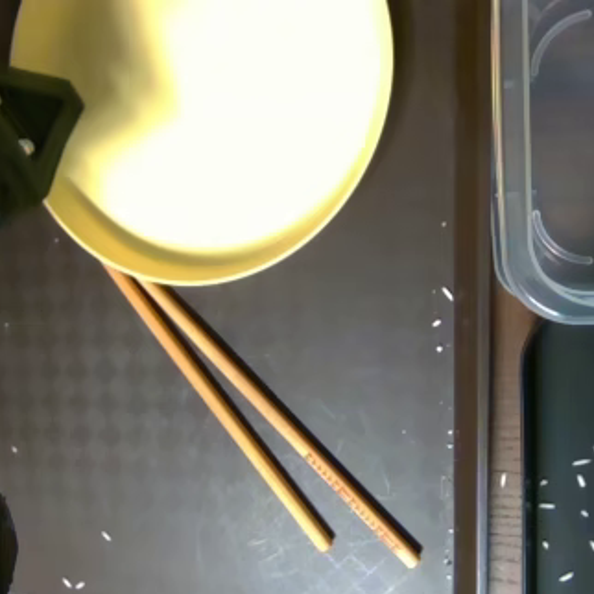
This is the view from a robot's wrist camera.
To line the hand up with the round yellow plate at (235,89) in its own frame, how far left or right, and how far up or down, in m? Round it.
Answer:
It's 0.03 m to the left and 0.06 m up in the gripper's frame.
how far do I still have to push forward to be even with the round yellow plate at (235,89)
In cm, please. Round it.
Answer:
About 23 cm.
